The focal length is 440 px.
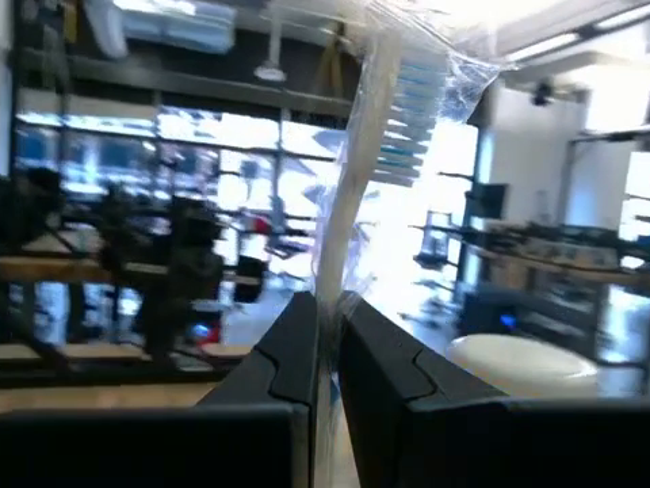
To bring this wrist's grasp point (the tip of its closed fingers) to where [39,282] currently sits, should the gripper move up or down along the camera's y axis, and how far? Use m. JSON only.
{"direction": "down", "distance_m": 0.121}

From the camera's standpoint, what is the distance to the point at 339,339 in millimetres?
95

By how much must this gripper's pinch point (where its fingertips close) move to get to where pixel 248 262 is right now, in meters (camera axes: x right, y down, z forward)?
(-0.110, 0.008, 0.503)

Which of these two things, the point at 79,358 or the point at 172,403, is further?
the point at 79,358

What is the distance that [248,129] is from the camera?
439.2cm

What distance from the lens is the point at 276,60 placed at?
14.562 ft

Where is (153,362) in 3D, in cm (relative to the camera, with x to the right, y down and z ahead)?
(-28.0, 19.3, 69.9)

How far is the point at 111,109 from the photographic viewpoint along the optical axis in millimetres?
3842

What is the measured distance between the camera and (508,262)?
3695 mm

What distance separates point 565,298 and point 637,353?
0.598 meters

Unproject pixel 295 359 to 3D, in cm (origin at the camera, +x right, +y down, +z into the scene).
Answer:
(-0.5, 1.8, 7.0)

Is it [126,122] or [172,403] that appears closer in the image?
[172,403]

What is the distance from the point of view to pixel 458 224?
4.429 m

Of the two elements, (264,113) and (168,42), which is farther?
(264,113)

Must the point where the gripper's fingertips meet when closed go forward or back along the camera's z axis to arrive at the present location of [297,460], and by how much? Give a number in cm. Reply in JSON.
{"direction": "back", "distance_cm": 7.4}

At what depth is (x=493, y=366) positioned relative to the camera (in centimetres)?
33.2

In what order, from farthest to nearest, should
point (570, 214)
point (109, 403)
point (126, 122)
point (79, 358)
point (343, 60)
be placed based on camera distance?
1. point (343, 60)
2. point (570, 214)
3. point (126, 122)
4. point (79, 358)
5. point (109, 403)

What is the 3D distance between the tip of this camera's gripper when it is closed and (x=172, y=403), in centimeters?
60.3

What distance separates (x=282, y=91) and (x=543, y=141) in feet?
8.639

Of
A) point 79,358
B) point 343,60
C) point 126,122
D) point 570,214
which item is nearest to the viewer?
point 79,358

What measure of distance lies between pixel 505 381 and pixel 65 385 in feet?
2.018

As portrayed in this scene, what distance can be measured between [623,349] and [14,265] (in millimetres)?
3856

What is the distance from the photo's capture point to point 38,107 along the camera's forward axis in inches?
126.41

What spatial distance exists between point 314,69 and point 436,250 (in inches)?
88.75

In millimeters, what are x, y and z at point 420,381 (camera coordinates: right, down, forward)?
(14, 20, 65)

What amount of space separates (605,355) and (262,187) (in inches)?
127.10

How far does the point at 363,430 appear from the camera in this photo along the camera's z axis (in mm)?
81
